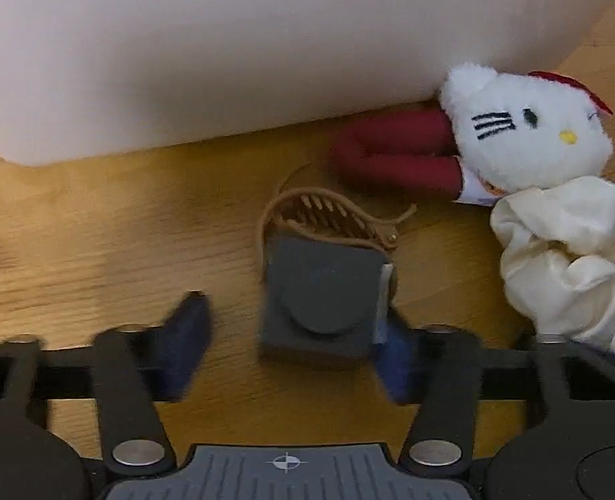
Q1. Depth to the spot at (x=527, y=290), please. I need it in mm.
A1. 151 millimetres

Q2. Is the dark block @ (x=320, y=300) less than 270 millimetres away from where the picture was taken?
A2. yep

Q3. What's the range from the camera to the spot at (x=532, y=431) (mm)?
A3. 66 millimetres

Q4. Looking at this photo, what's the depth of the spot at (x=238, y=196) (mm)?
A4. 184 millimetres

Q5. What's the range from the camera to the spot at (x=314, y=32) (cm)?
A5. 13.0 centimetres

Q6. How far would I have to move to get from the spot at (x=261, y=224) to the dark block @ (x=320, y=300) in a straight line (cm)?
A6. 5.3 centimetres

